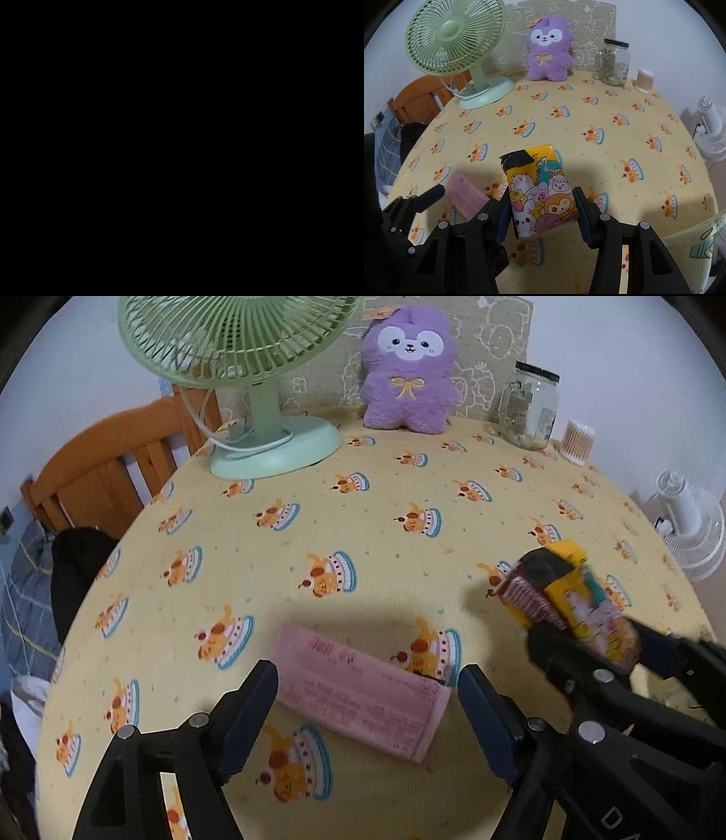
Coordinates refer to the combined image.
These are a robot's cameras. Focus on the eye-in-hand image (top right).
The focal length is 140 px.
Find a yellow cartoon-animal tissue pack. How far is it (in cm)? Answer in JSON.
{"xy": [543, 192], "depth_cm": 9.8}
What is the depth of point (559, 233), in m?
0.128
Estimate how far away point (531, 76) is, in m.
0.360
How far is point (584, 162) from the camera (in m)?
0.181
